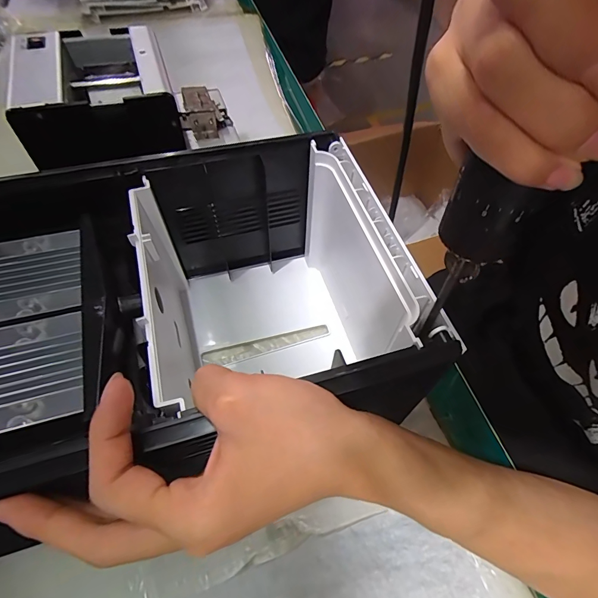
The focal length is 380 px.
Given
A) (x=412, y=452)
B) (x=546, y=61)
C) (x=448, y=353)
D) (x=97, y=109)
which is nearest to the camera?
(x=546, y=61)

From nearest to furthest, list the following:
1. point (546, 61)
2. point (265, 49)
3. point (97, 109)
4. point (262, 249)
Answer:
point (546, 61), point (97, 109), point (262, 249), point (265, 49)

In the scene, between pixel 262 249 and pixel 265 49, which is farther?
pixel 265 49

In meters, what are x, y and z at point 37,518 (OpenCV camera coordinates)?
(-0.108, 0.091, 0.155)

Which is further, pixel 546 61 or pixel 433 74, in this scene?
pixel 433 74

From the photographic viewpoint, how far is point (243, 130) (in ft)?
1.76

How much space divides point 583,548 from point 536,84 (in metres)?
0.20

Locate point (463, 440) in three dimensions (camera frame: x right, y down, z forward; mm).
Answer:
(134, 115, 295)

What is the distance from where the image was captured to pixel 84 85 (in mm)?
353

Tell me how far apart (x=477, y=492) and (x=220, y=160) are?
0.876 feet

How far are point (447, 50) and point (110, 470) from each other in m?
0.20

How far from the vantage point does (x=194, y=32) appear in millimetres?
668

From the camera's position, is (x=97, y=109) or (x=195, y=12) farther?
(x=195, y=12)

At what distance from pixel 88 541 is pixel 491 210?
211 millimetres

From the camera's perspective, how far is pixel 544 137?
4.48 inches

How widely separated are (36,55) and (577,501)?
20.92 inches

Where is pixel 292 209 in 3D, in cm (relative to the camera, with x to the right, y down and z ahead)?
(-0.5, -8.1, 35.2)

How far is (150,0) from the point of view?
69.9 cm

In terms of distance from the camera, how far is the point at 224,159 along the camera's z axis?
28.8 centimetres

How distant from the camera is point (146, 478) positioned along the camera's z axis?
149 mm

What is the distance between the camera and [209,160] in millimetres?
285

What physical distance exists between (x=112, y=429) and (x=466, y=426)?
27.2 cm

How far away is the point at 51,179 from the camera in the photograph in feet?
0.87
